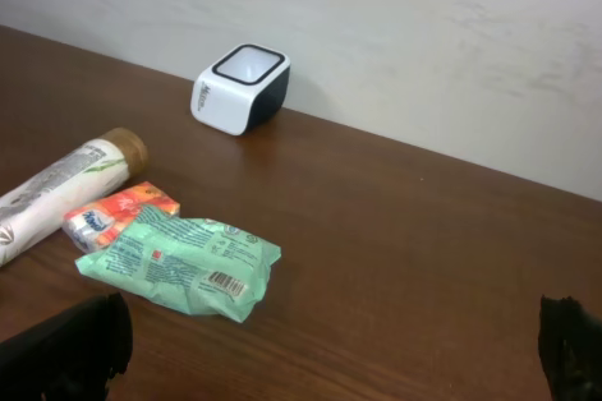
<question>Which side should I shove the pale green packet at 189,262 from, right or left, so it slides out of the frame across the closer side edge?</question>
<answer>right</answer>
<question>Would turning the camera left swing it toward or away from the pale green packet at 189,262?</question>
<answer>toward</answer>
